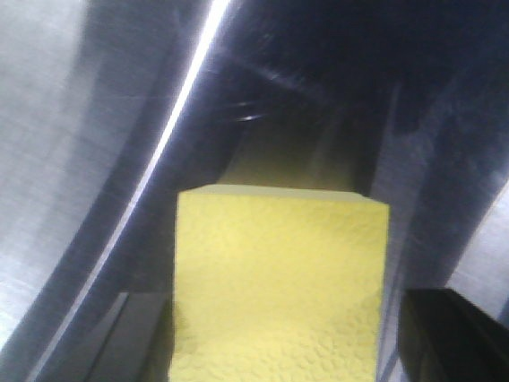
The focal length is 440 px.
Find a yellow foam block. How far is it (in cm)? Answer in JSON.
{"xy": [280, 264], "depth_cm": 11.2}
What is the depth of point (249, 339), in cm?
11.2
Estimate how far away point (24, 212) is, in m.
0.172
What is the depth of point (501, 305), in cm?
17.8
